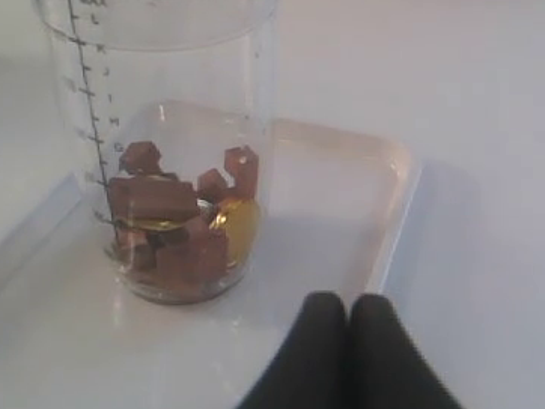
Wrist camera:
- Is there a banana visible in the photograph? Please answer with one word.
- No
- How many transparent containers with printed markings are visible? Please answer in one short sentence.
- There is one transparent container with printed markings.
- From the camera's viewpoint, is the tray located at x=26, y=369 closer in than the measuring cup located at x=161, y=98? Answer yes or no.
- No
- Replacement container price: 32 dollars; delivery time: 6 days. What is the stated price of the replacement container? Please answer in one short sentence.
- The stated price of the replacement container is 32 dollars.
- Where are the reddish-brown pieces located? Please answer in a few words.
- Inside the clear container
